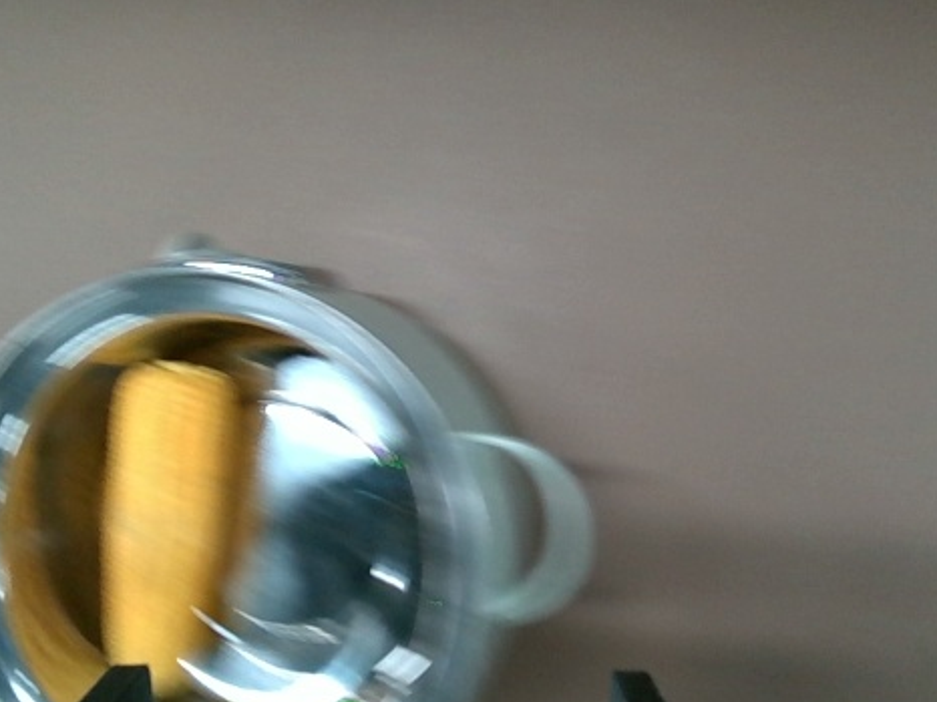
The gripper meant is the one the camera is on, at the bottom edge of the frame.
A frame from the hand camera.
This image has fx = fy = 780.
### The pot at pixel (455, 503) sits on which side of the fingers, left or right? Return JSON.
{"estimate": "right"}

### How far sideways must you move the gripper to be aligned with the corn at pixel (165, 503)? Measure in centimetres. Return JSON. Count right as positive.
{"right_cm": -11.3}

### tcp to the corn at pixel (165, 503) along the approach axis, how far
Measure in centimetres. Return JSON.
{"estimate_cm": 19.4}

### depth from camera for the pot at pixel (455, 503)
Measure in centimetres. Return JSON.
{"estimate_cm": 28.9}

